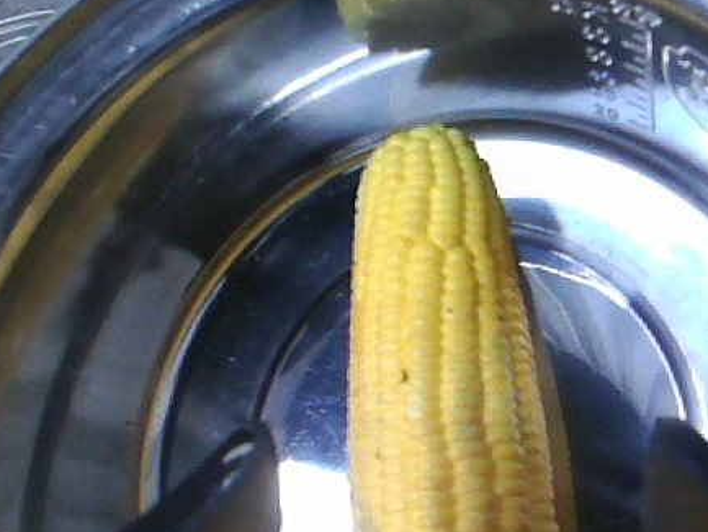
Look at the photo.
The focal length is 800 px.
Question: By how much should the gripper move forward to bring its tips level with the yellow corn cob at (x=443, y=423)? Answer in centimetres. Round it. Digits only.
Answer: 4

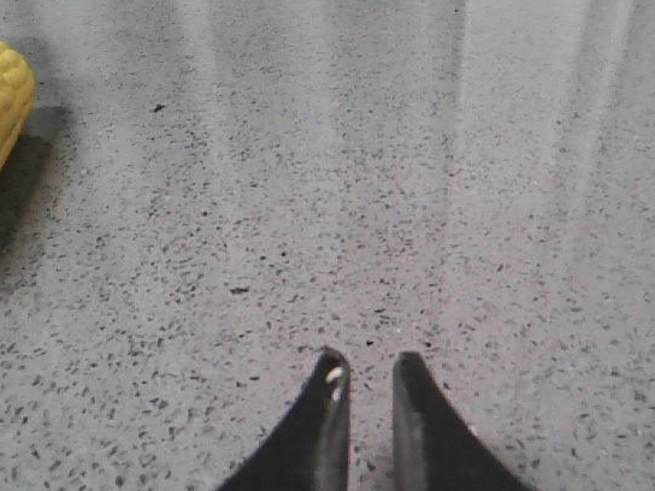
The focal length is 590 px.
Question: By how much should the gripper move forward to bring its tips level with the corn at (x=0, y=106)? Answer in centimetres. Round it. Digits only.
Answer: 14

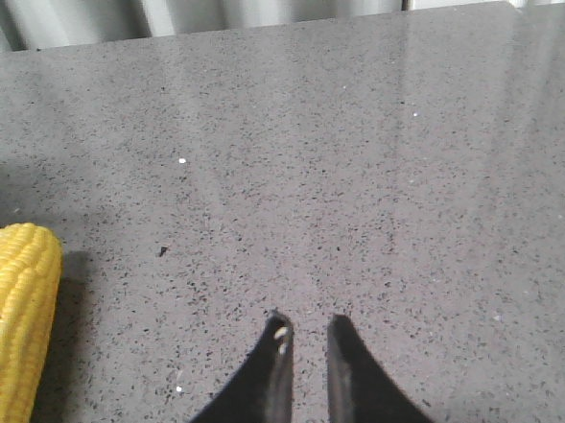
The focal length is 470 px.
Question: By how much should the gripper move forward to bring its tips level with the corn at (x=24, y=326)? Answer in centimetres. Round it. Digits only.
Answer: 9

